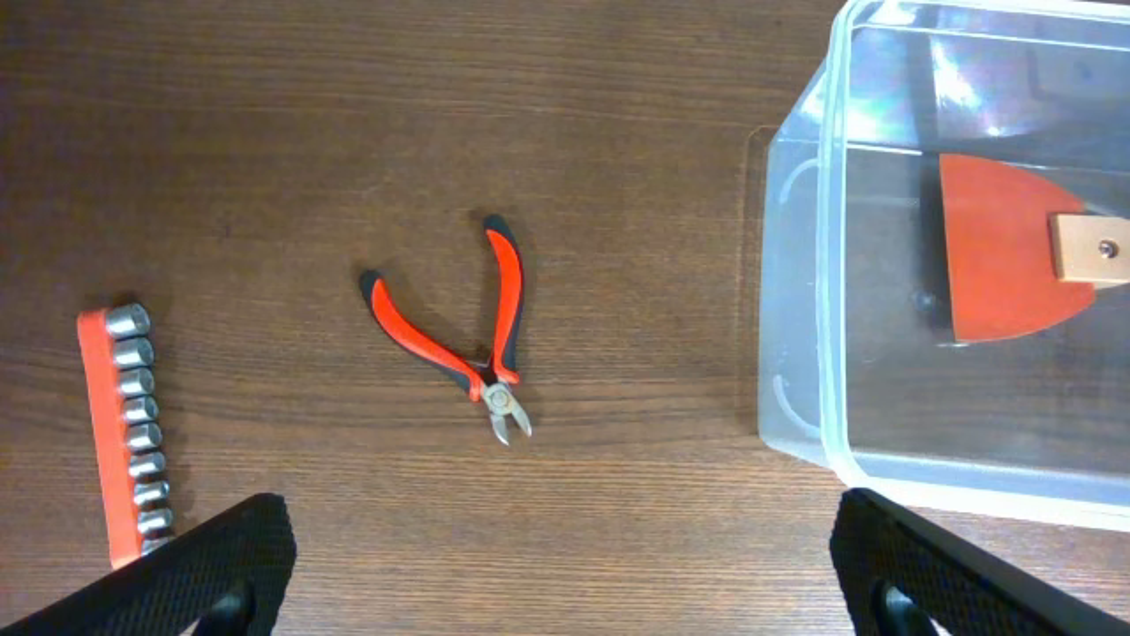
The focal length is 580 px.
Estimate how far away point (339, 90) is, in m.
0.305
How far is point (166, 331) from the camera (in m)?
0.281
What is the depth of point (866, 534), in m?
0.086
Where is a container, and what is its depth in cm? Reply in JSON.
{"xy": [979, 426], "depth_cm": 28.3}
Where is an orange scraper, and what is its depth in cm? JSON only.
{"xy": [1037, 253], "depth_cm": 29.7}
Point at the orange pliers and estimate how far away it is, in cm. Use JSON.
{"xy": [484, 380], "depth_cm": 27.5}
